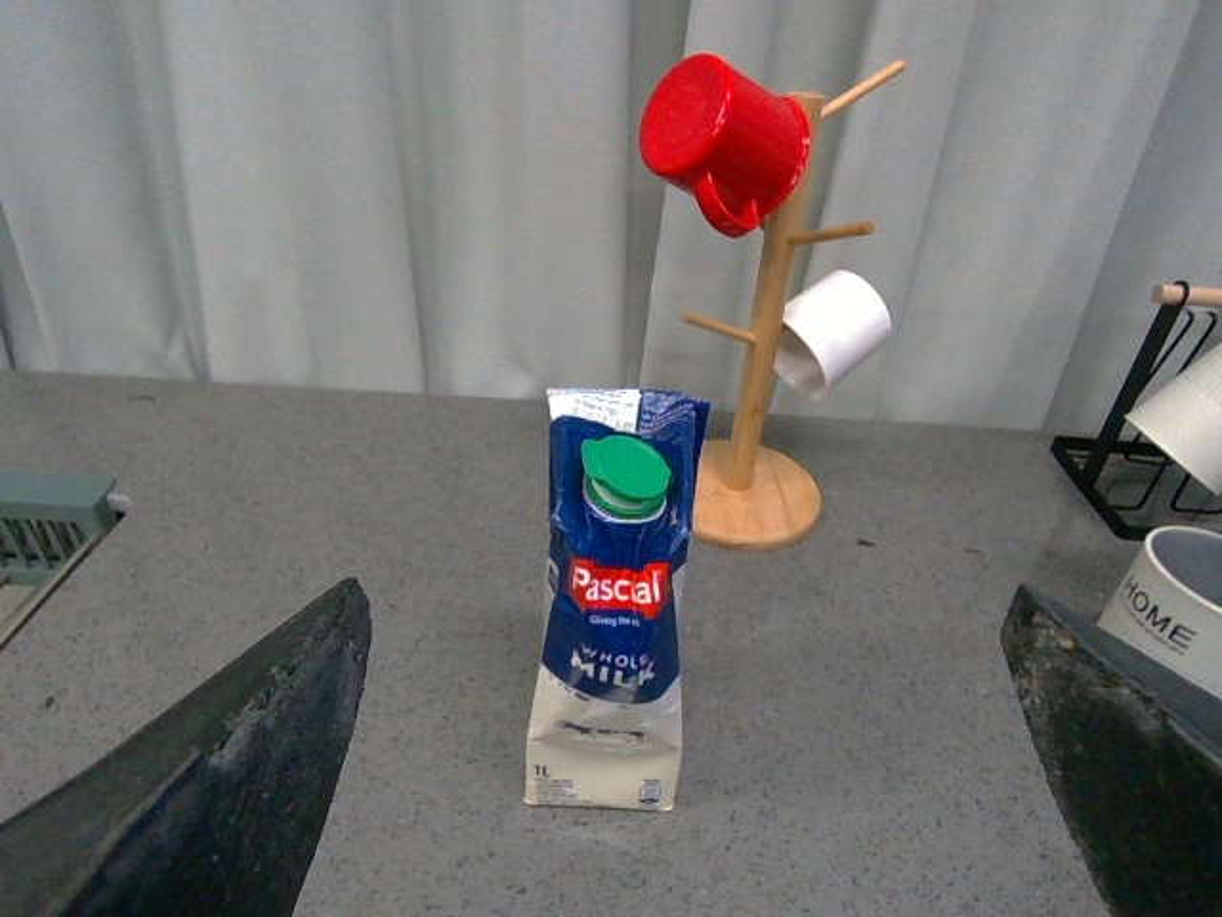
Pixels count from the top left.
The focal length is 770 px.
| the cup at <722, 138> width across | 0.09 m |
